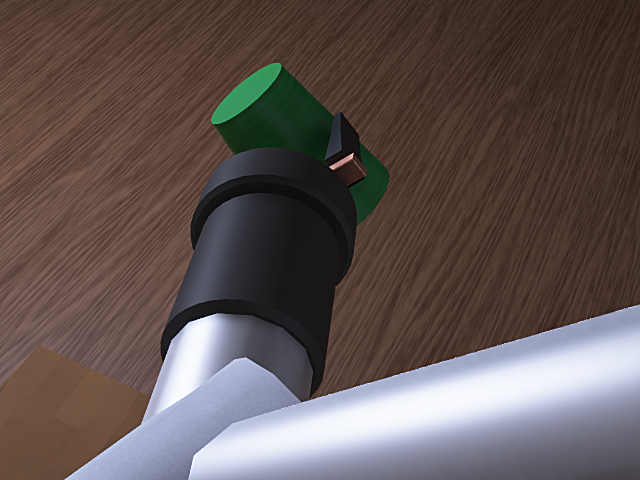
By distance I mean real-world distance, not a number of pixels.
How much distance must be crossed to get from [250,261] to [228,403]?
7.8cm

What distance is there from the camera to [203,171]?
236.1 cm

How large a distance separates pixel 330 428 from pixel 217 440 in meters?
0.046

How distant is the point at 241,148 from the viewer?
408 mm

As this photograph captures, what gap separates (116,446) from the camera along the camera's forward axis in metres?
0.241

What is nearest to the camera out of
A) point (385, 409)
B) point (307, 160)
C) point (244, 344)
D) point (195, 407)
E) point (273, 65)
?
point (385, 409)

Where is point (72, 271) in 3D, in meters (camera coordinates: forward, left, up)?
(2.091, 0.685, -0.087)

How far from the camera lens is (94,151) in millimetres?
2442

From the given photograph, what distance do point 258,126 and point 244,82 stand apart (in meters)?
0.048

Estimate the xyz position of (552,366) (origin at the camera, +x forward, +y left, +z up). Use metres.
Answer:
(0.163, -0.050, -0.027)

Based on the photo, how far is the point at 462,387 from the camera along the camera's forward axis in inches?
6.91

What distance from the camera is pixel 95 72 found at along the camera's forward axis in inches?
108.16

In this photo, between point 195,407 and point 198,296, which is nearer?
point 195,407

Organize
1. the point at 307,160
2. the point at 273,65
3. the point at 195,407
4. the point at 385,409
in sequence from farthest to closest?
1. the point at 273,65
2. the point at 307,160
3. the point at 195,407
4. the point at 385,409

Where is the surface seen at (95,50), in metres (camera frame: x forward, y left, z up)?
(2.846, 0.845, 0.714)

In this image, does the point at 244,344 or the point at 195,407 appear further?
the point at 244,344

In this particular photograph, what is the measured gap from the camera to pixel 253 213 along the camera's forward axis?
32.8 centimetres

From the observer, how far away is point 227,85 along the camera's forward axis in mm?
2670

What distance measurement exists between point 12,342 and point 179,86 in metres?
1.132

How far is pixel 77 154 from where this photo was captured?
2.434 m

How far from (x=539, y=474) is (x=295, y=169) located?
216 mm

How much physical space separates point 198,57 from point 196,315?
2635 millimetres
